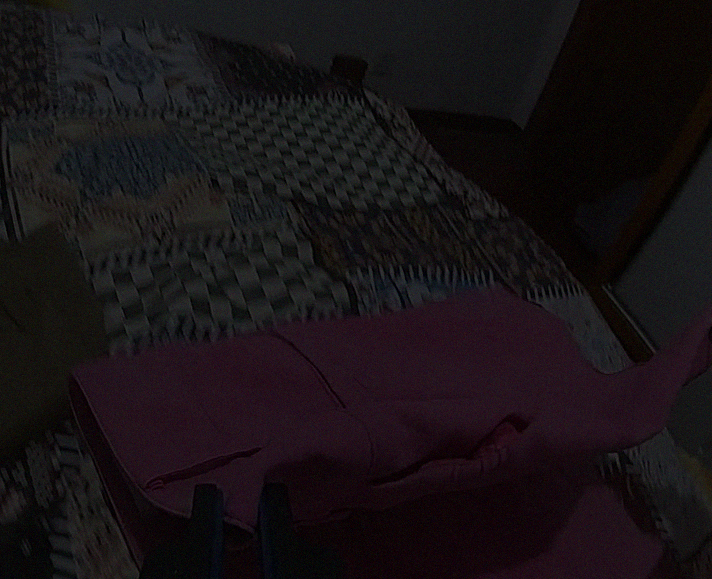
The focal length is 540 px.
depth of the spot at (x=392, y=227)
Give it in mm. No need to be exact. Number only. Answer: 531
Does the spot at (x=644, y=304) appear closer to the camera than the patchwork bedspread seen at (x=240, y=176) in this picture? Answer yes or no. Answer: no
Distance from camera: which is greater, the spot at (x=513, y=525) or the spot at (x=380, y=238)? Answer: spot at (x=380, y=238)
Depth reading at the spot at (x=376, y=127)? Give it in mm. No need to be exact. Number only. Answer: 671
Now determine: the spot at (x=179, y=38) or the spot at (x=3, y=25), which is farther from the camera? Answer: spot at (x=179, y=38)
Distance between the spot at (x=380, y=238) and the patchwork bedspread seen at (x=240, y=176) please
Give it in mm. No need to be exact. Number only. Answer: 140
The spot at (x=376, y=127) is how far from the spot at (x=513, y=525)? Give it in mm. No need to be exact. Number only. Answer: 532
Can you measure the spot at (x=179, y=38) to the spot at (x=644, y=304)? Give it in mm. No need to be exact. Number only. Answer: 1374
